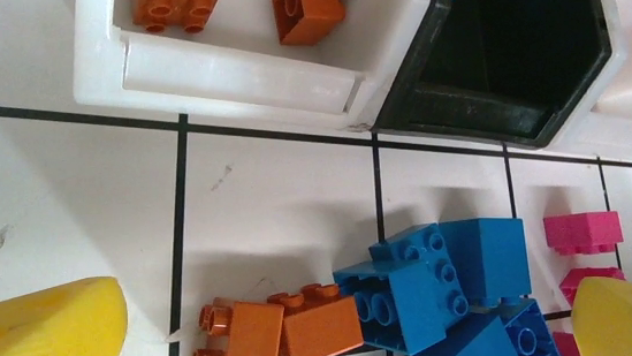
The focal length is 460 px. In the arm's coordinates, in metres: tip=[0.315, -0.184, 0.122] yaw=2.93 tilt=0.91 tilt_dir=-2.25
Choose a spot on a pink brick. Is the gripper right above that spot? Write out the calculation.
Pink brick: pixel (592, 232)
Going straight down, the gripper lands at: (208, 291)
Offset right in the image ~ 0.213 m
Offset up in the image ~ 0.031 m
Image right, in the arm's axes = (cos(yaw), sin(yaw)) = (cos(2.93), sin(2.93)) = (-0.978, 0.210)
Image up, in the arm's axes = (-sin(yaw), cos(yaw)) = (-0.210, -0.978)
Move = offset right * image right + offset up * image up = 0.213 * (-0.978, 0.210) + 0.031 * (-0.210, -0.978) = (-0.215, 0.014) m
New position = tip + move = (0.315, -0.184) + (-0.215, 0.014) = (0.100, -0.170) m
Distance to move = sqrt((-0.215)**2 + 0.014**2) = 0.215 m
Lined up (within 0.02 m)? 0.215 >= 0.02, so no
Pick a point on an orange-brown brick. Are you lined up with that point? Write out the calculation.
Orange-brown brick: pixel (321, 327)
Going straight down, the gripper lands at: (208, 291)
Offset right in the image ~ 0.036 m
Offset up in the image ~ -0.013 m
Image right, in the arm's axes = (cos(yaw), sin(yaw)) = (cos(2.93), sin(2.93)) = (-0.978, 0.210)
Image up, in the arm's axes = (-sin(yaw), cos(yaw)) = (-0.210, -0.978)
Move = offset right * image right + offset up * image up = 0.036 * (-0.978, 0.210) + (-0.013) * (-0.210, -0.978) = (-0.032, 0.020) m
New position = tip + move = (0.315, -0.184) + (-0.032, 0.020) = (0.283, -0.164) m
Distance to move = sqrt((-0.032)**2 + 0.020**2) = 0.038 m
Lined up (within 0.02 m)? 0.038 >= 0.02, so no
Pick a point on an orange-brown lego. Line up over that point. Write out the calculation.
Orange-brown lego: pixel (309, 7)
Going straight down, the gripper lands at: (208, 291)
Offset right in the image ~ 0.025 m
Offset up in the image ~ 0.122 m
Image right, in the arm's axes = (cos(yaw), sin(yaw)) = (cos(2.93), sin(2.93)) = (-0.978, 0.210)
Image up, in the arm's axes = (-sin(yaw), cos(yaw)) = (-0.210, -0.978)
Move = offset right * image right + offset up * image up = 0.025 * (-0.978, 0.210) + 0.122 * (-0.210, -0.978) = (-0.050, -0.114) m
New position = tip + move = (0.315, -0.184) + (-0.050, -0.114) = (0.265, -0.298) m
Distance to move = sqrt((-0.050)**2 + (-0.114)**2) = 0.124 m
Lined up already (within 0.02 m)? 0.124 >= 0.02, so no
